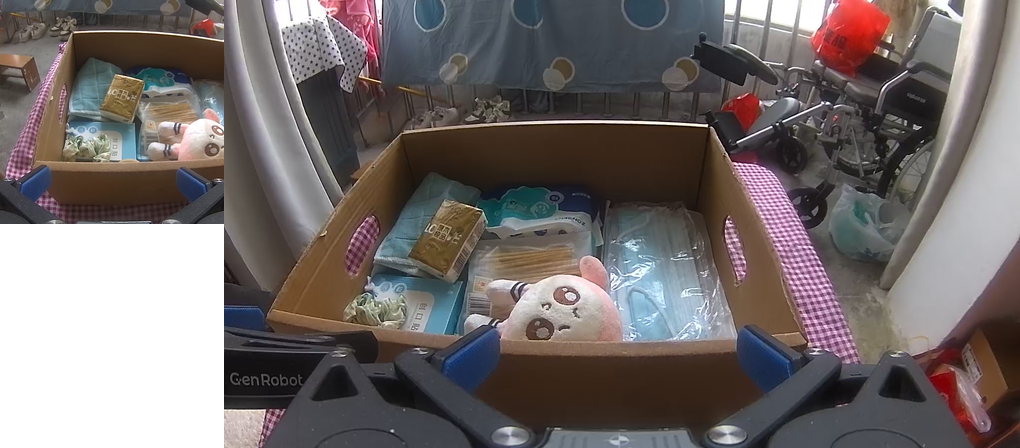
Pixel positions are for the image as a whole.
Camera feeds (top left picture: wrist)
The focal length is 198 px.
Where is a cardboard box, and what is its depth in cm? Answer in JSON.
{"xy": [113, 180], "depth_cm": 18.1}
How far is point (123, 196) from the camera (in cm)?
21.7
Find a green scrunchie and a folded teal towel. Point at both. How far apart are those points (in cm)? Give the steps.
Green scrunchie: at (84, 150), depth ≈ 24.5 cm
Folded teal towel: at (87, 88), depth ≈ 32.7 cm
Offset in the image plane ≈ 9.2 cm
Depth offset = 32.7 - 24.5 = 8.2 cm
Distance = √(offset in the image plane² + depth offset²) = √(9.2² + 8.2²) = 12.3 cm
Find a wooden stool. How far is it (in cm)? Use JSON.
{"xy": [14, 60], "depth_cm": 99.5}
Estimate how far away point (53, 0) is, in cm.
141.4
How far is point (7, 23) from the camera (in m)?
1.530
